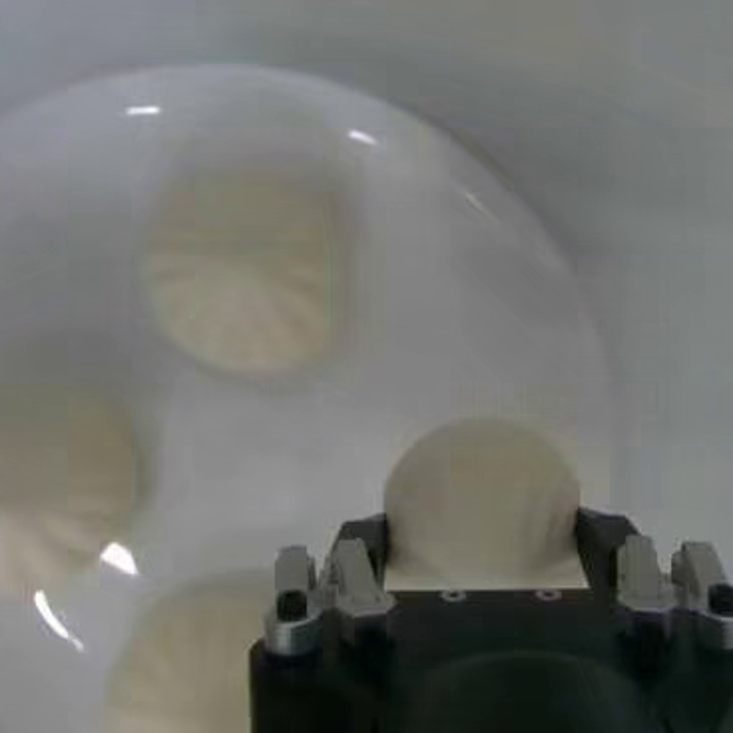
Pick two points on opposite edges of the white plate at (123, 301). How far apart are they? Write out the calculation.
Physical size ≈ 19.4 cm
Edge pixels: (38, 105), (240, 566)
Size in the image = sqrt((240 - 38)^2 + (566 - 105)^2) = 503 px
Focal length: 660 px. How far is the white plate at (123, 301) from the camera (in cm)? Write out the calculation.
Depth = focal length * physical size / size in the image = 660 * 19.4 / 503 = 25.5 cm
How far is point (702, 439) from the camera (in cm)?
34.0
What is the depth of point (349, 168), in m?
0.27
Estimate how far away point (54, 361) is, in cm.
25.5
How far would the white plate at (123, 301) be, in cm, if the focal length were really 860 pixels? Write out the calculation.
Depth = focal length * physical size / size in the image = 860 * 19.4 / 503 = 33.2 cm
